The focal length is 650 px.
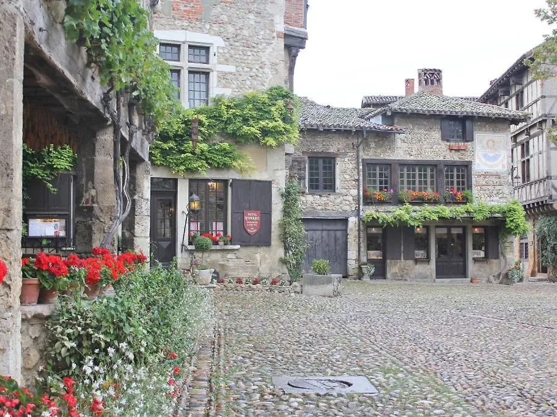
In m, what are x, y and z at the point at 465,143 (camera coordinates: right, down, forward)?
(6.65, -2.32, 23.13)

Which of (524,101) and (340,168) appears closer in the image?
(340,168)

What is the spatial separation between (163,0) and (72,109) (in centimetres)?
1081

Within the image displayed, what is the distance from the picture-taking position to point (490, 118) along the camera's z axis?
23290mm

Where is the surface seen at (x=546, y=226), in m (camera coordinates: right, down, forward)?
(10.75, 0.74, 26.11)

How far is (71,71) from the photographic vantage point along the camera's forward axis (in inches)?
197

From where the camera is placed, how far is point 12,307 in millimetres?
3439

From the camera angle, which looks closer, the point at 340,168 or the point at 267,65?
the point at 267,65

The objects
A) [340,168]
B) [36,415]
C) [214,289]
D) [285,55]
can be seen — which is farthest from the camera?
[340,168]

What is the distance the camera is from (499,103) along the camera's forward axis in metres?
28.9

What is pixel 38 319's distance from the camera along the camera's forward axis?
4.02 metres

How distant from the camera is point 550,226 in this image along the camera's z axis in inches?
1011

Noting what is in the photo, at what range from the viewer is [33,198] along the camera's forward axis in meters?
11.8

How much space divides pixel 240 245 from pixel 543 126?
14.6 meters

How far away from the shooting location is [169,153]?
15819 millimetres

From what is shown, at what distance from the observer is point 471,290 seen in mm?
17898

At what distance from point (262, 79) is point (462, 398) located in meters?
12.4

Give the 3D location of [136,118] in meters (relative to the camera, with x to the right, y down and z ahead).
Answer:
(-1.79, -1.14, 8.24)

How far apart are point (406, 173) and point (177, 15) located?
1027 centimetres

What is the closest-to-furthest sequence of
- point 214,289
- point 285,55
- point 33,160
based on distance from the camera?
point 33,160 → point 214,289 → point 285,55

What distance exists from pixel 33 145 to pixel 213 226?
30.6ft

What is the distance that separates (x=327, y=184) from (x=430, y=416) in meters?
17.8

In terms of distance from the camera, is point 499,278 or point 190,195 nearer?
point 190,195
